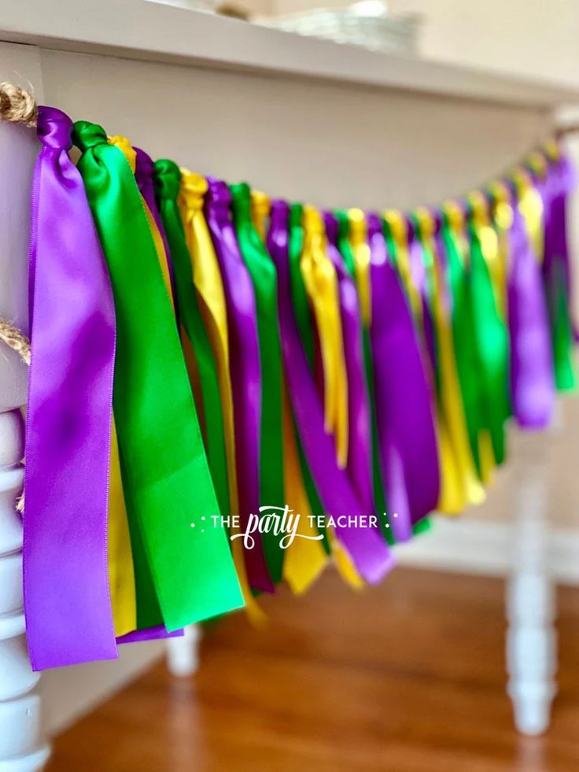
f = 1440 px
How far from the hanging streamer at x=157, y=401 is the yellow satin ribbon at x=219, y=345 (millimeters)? ~80 mm.
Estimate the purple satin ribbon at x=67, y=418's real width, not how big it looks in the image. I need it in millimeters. ~43 mm.
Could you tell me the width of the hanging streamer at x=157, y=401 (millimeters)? ~39 mm.
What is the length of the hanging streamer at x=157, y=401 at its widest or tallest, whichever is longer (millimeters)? ~273 mm.
